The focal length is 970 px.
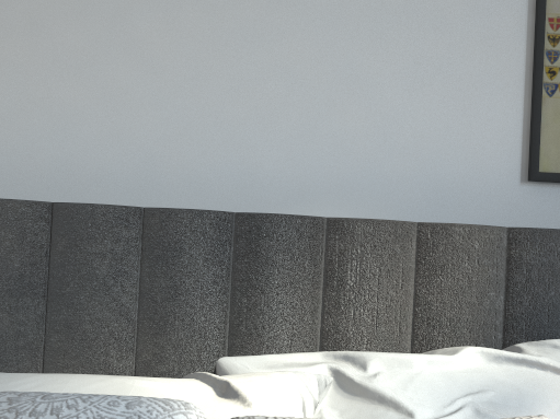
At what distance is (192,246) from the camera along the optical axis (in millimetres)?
1786

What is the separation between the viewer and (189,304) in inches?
69.9

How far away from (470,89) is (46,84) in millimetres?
856

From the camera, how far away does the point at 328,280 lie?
1.78 metres

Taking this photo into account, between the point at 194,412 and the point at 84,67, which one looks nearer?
the point at 194,412

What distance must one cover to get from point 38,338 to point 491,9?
1.10 meters

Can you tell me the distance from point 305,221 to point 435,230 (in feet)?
0.79

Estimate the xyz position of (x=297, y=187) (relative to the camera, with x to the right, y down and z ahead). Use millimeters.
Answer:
(36, -43, 1962)

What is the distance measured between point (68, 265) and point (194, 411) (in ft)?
1.89

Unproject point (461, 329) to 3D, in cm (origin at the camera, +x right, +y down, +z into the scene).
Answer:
(33, 22, 177)

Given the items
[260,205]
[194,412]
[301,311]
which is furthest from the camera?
[260,205]

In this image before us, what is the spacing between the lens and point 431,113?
1.97 m

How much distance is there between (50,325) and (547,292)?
3.00 ft

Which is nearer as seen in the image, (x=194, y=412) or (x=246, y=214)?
(x=194, y=412)

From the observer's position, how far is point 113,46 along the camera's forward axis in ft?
6.54

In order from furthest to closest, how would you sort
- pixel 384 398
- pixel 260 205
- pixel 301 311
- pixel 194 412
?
pixel 260 205 → pixel 301 311 → pixel 384 398 → pixel 194 412

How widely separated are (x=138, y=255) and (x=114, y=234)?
2.3 inches

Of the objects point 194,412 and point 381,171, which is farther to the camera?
point 381,171

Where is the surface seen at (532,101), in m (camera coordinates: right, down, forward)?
(0.51, -0.22, 1.97)

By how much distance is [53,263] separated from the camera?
1792 mm

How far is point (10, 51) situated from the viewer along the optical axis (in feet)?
6.55

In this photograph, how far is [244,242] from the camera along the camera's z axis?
1.79 metres

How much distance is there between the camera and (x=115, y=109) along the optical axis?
1.98 meters
